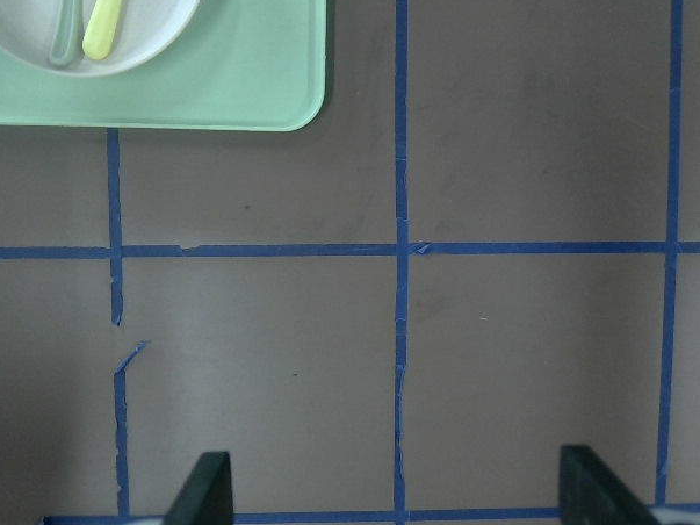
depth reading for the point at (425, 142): 45.8 centimeters
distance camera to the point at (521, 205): 46.4 centimeters
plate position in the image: (151, 34)
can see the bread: no
